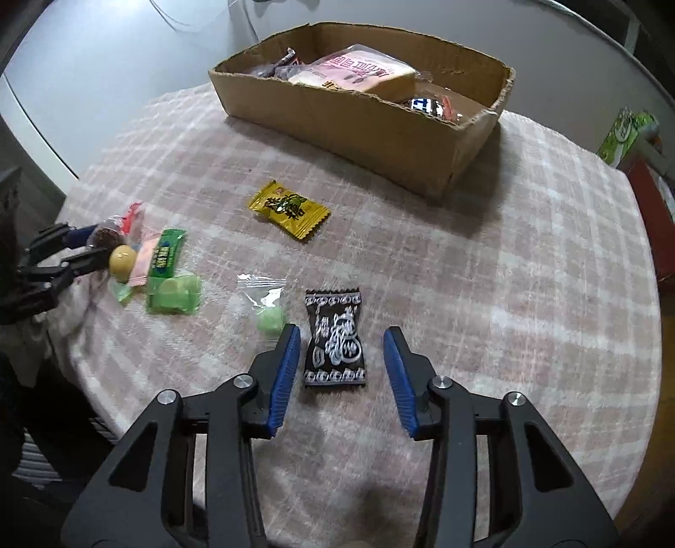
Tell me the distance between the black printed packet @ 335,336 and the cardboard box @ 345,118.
The distance is about 12.6 cm.
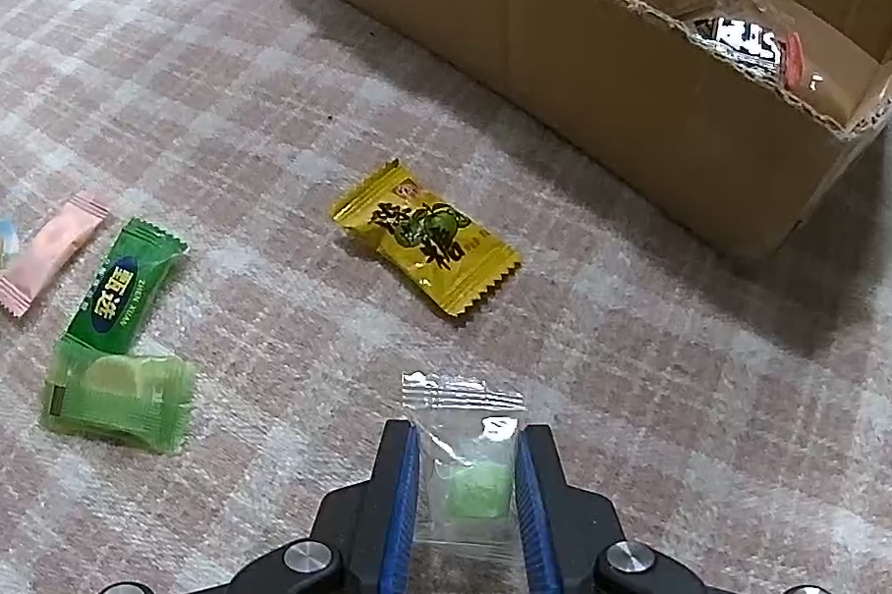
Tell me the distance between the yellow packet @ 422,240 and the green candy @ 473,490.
The distance is about 7.0 cm.
